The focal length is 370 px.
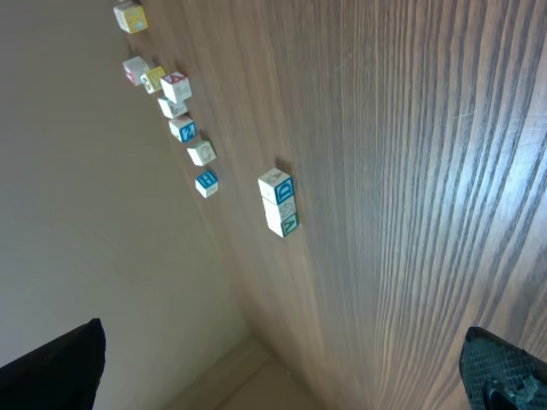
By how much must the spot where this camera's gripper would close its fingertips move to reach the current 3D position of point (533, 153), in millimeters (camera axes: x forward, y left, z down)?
(120, -154, -66)

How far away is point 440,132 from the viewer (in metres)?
0.257

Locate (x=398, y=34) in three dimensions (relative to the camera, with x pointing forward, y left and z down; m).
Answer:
(0.241, -0.083, -0.113)

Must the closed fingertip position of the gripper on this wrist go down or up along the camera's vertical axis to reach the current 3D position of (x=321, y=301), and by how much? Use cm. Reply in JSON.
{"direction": "down", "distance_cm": 12.1}

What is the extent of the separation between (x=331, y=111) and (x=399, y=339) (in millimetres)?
310

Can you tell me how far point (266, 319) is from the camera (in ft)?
3.119

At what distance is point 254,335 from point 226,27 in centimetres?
100.4

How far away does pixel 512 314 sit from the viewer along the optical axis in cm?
29.7

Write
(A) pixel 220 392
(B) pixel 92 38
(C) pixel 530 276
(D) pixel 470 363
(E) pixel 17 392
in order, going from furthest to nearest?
(A) pixel 220 392 → (B) pixel 92 38 → (C) pixel 530 276 → (D) pixel 470 363 → (E) pixel 17 392

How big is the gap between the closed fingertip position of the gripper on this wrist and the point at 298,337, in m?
0.772

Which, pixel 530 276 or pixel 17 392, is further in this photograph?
pixel 530 276

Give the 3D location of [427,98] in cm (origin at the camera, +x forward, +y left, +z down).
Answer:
(24.9, -10.6, -7.3)

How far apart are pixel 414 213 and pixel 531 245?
9.3 cm

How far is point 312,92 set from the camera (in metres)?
0.337

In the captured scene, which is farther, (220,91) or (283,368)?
(283,368)

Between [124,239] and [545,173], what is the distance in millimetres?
745

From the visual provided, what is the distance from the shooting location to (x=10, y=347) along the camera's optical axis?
2.371 ft

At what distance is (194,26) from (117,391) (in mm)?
916

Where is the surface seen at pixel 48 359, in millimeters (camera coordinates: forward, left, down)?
(73, 44, 30)

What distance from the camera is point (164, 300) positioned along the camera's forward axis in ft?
3.033

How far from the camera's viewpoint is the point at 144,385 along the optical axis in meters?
1.010

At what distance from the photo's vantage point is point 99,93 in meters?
0.630

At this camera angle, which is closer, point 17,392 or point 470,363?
point 17,392

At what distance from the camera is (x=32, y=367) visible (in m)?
0.069

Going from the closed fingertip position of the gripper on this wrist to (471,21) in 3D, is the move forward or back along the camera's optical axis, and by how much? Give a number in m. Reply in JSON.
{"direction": "forward", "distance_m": 0.108}

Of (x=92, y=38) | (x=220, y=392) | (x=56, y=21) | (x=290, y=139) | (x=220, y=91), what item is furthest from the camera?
(x=220, y=392)

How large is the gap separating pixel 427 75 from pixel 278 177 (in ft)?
0.774
